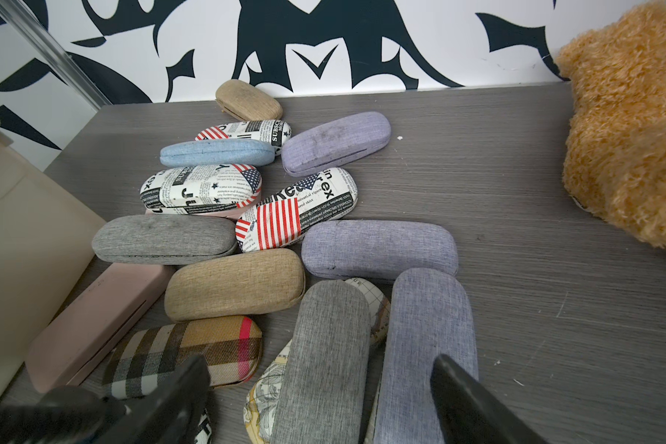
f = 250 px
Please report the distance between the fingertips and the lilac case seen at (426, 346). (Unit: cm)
10.7 cm
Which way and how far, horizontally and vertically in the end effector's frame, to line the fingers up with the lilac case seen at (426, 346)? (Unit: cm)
right 7.0 cm, then down 5.8 cm
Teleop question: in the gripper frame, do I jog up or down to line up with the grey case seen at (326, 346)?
down
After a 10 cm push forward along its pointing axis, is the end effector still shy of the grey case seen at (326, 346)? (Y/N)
N
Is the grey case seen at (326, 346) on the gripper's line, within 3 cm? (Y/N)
N
